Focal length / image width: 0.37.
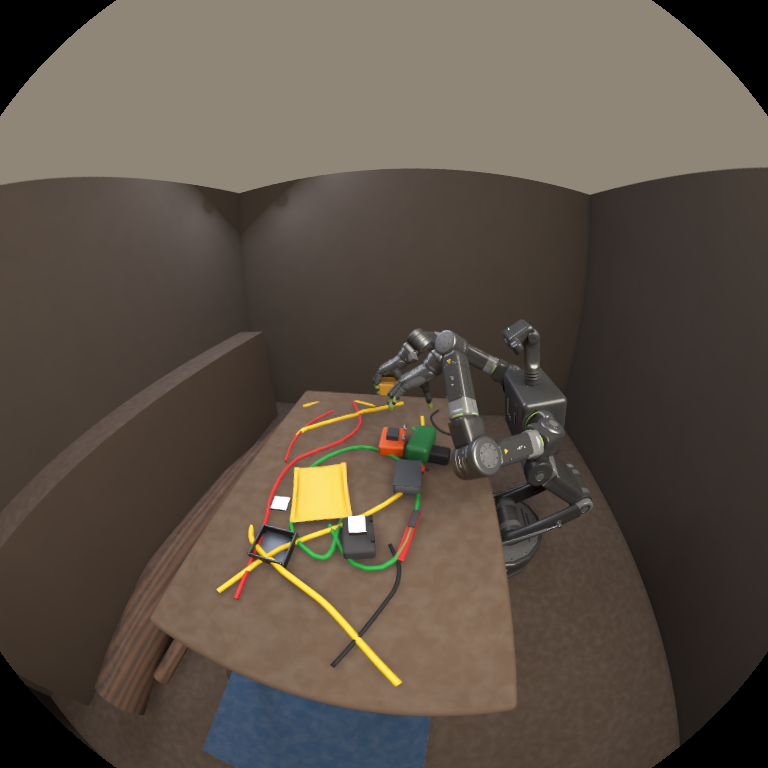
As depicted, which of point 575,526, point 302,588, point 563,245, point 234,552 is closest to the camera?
point 302,588

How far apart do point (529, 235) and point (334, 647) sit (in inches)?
108.71

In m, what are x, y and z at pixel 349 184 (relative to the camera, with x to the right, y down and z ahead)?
(-0.294, -1.700, 1.978)

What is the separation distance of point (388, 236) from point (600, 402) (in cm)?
225.3

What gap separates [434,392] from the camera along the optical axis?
8.959 feet

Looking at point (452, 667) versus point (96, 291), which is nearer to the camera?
point (452, 667)

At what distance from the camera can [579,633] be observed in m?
0.79

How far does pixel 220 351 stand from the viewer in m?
1.95

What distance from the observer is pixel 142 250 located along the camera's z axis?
1215mm

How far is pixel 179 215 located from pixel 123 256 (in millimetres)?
609

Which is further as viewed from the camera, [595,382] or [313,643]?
[595,382]

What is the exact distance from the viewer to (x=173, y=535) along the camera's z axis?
1.04 m

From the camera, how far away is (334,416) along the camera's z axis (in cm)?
135.2

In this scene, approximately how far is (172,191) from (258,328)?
5.355 feet

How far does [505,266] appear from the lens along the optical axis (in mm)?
2115

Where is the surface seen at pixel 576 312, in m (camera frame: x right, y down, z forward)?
(1.804, -0.670, 2.161)

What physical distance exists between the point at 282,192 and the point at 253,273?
842 mm

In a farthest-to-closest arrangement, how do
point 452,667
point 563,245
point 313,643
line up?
point 563,245
point 313,643
point 452,667

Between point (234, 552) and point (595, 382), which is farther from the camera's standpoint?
point (595, 382)

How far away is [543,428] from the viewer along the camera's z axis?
0.73 metres

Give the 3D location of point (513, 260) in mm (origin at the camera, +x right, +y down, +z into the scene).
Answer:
(1106, -1055, 2079)

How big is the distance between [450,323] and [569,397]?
1433 millimetres

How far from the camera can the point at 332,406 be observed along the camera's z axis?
4.718 ft
